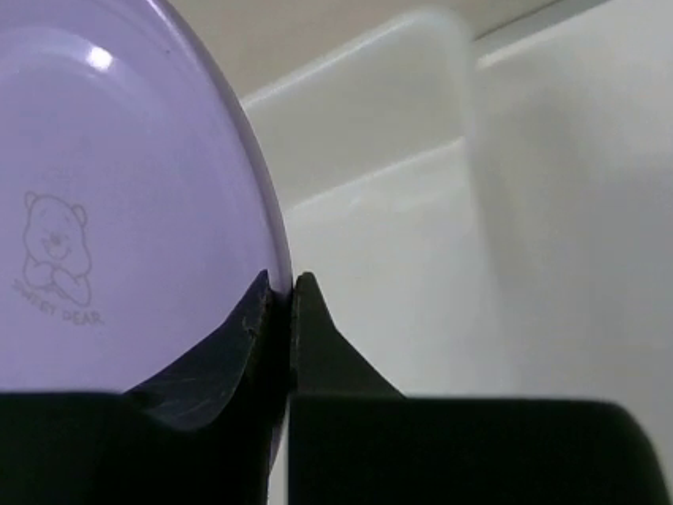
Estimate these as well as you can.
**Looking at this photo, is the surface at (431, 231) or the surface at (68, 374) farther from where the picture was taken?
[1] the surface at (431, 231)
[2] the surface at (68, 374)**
[1]

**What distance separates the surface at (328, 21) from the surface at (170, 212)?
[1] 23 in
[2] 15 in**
[2]

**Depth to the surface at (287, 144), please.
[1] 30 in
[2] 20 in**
[2]

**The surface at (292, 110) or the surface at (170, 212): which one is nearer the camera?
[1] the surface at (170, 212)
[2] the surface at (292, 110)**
[1]

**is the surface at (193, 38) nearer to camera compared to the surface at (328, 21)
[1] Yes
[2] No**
[1]

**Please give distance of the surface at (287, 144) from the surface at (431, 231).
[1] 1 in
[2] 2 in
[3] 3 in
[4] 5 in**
[4]

